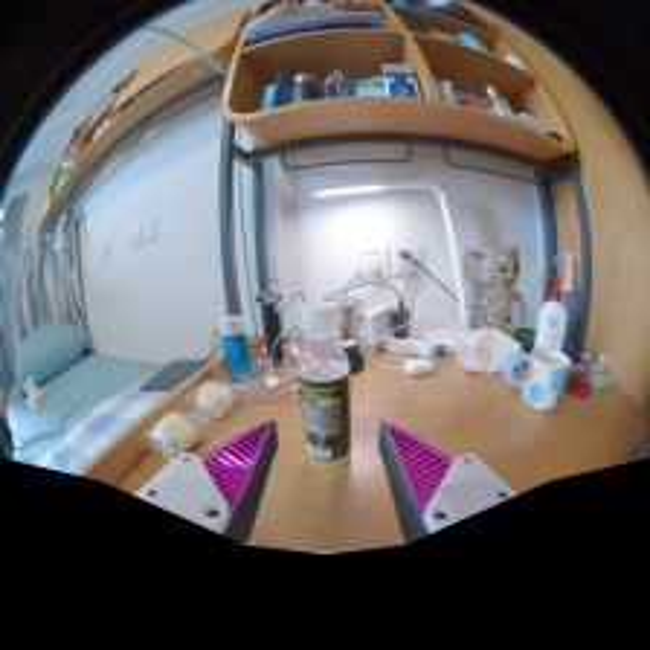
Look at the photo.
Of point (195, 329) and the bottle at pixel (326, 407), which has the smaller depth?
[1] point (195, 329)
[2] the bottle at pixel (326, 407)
2
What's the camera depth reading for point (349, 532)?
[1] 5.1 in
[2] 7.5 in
2
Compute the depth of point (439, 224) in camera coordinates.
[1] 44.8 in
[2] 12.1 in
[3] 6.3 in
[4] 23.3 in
4
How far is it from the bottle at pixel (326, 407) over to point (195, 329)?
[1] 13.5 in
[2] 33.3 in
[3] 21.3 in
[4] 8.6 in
2
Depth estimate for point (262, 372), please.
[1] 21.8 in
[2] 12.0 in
1
